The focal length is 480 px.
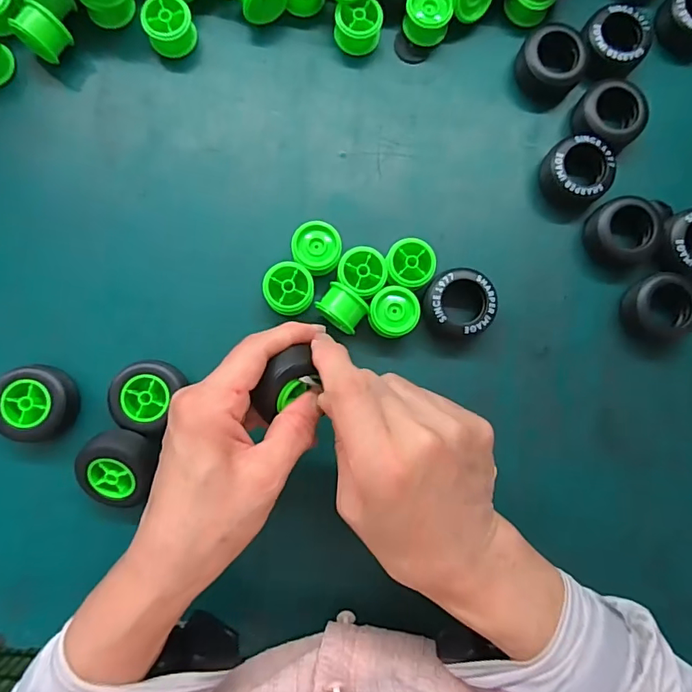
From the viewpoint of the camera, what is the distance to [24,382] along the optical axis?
30.9 cm

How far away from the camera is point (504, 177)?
35.8 cm

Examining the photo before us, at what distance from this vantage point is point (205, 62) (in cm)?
35.6

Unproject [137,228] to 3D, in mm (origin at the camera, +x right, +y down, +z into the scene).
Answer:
(-148, -83, 342)

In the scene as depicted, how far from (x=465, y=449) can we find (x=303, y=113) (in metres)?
0.27

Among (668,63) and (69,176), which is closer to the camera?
(69,176)

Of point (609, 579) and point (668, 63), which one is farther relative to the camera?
point (668, 63)

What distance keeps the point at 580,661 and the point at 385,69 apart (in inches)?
15.64

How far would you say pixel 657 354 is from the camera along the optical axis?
355 millimetres

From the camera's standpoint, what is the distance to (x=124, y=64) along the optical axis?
35.4 centimetres

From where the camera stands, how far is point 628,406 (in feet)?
1.17

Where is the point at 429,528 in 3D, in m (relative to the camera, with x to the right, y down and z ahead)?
(0.039, 0.085, 0.223)

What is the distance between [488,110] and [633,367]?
220 millimetres

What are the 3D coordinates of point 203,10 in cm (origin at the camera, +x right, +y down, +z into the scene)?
(-10.6, -25.1, 36.0)

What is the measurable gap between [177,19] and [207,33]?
0.093ft

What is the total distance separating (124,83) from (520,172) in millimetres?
299

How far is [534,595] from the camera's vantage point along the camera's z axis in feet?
0.81

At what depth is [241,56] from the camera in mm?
359

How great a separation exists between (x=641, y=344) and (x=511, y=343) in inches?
3.80

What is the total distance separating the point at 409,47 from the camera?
0.37 m
